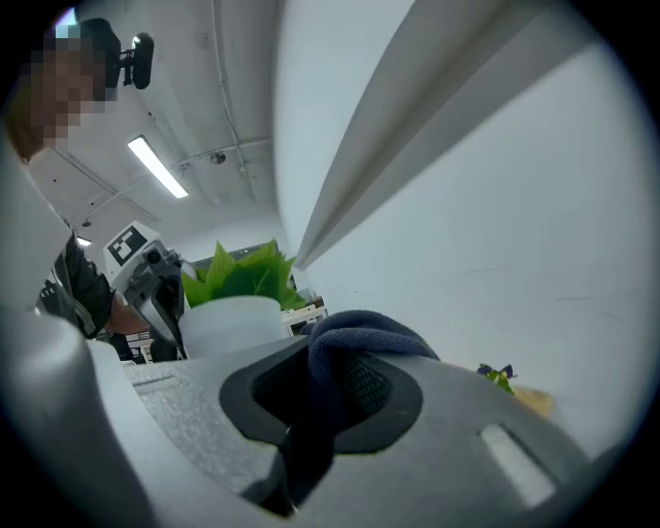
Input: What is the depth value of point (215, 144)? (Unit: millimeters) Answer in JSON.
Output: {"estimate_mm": 1531}
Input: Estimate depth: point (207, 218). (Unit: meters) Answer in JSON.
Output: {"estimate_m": 2.658}
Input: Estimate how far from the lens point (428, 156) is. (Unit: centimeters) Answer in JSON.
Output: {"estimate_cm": 30.9}
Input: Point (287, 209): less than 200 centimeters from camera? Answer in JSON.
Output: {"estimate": true}
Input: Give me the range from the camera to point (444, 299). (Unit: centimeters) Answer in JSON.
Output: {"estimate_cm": 38.3}
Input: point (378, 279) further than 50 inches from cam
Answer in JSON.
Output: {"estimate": false}
